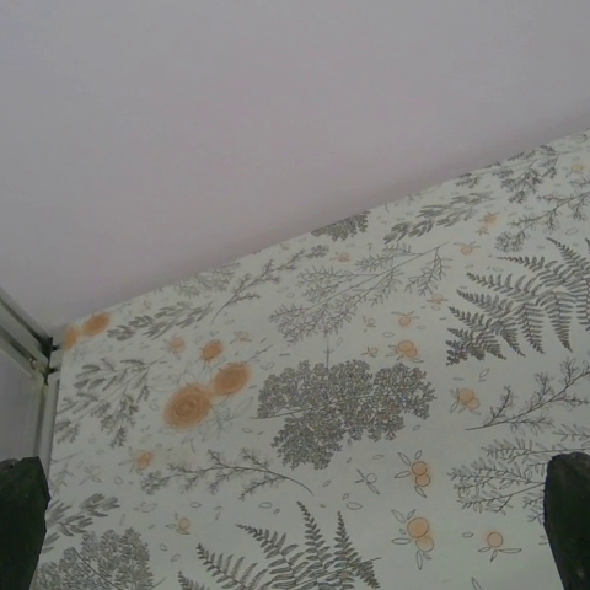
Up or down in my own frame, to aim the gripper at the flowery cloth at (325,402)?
down
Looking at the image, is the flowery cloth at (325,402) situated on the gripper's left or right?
right
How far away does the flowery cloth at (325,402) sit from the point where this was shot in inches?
15.5
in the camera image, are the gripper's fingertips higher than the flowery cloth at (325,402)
no
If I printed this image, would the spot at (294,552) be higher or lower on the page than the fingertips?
lower
